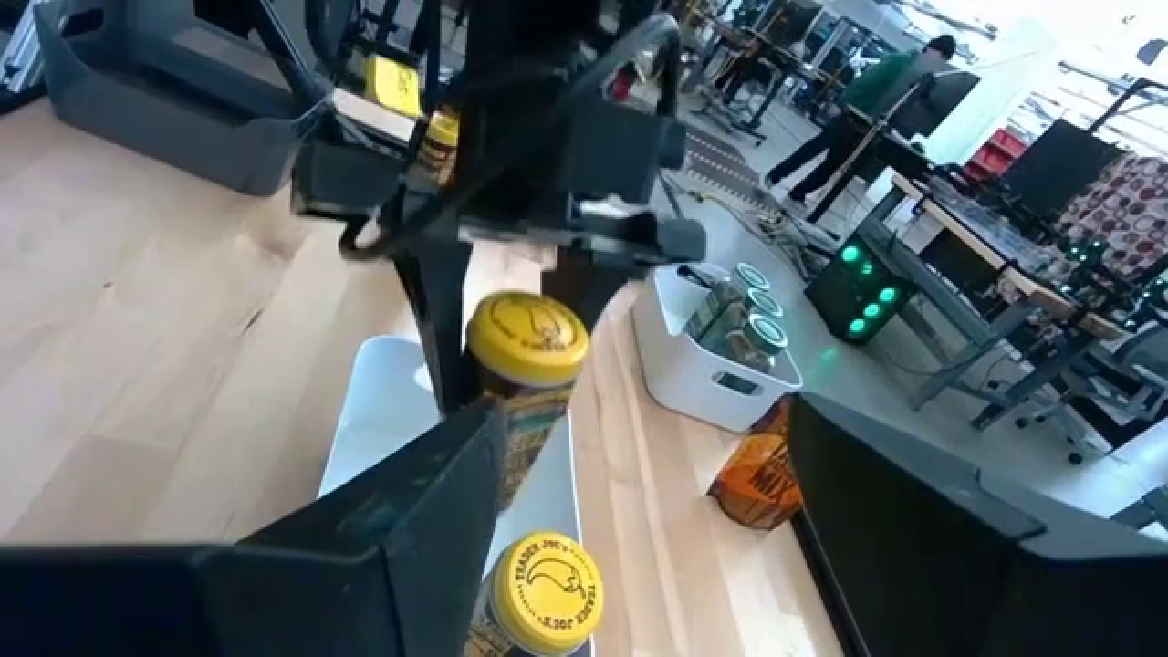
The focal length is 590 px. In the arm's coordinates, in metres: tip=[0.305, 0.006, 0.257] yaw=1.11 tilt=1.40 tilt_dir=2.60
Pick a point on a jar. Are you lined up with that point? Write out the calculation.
Jar: pixel (524, 329)
Going straight down, the gripper lands: below the picture
Offset right in the picture ≈ -0.007 m
Offset up in the picture ≈ 0.118 m
Picture right, in the arm's axes = (cos(yaw), sin(yaw)) = (cos(1.11), sin(1.11)) = (0.445, 0.896)
Picture up, in the arm's axes = (-sin(yaw), cos(yaw)) = (-0.896, 0.445)
Move = offset right × picture right + offset up × picture up = -0.007 × (0.445, 0.896) + 0.118 × (-0.896, 0.445) = (-0.109, 0.046) m
Goal = tip + move = (0.305, 0.006) + (-0.109, 0.046) = (0.196, 0.052) m
Distance to move = √((-0.109)² + 0.046²) = 0.118 m
Lined up (within 0.02 m)? 0.118 ≥ 0.02, so no
